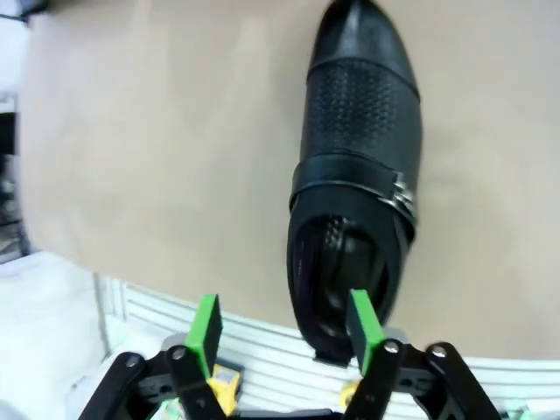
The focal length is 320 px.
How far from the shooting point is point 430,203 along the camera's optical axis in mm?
241

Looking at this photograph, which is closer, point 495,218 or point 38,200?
point 495,218

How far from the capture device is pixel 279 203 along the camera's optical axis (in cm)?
28.0

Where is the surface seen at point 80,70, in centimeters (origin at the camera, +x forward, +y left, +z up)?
(32.2, 25.8, 18.6)

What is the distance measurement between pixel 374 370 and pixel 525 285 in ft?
0.79

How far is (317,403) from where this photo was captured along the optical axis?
47.5cm

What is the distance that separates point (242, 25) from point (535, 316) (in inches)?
15.39

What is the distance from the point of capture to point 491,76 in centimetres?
20.2

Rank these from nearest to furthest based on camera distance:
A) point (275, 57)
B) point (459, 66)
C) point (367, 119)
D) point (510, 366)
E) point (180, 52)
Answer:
point (367, 119)
point (459, 66)
point (275, 57)
point (180, 52)
point (510, 366)

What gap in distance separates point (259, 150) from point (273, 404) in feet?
1.50

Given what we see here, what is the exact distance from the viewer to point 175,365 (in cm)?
8.8

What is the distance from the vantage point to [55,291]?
1300mm

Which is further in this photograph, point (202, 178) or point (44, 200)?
point (44, 200)

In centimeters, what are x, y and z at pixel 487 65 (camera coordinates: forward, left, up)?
(20.1, -17.0, 12.3)

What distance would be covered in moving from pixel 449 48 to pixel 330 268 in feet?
0.66

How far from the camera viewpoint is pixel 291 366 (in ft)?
1.55

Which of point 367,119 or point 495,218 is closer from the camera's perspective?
point 367,119

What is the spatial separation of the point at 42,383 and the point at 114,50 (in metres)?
1.68

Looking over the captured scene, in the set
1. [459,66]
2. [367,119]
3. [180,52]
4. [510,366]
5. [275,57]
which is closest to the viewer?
[367,119]

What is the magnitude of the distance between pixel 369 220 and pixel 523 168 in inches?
6.47

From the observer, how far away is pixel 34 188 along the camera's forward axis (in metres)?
0.39

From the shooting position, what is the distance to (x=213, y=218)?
303mm

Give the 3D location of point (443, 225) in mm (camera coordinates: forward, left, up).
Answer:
(241, -135, -9)
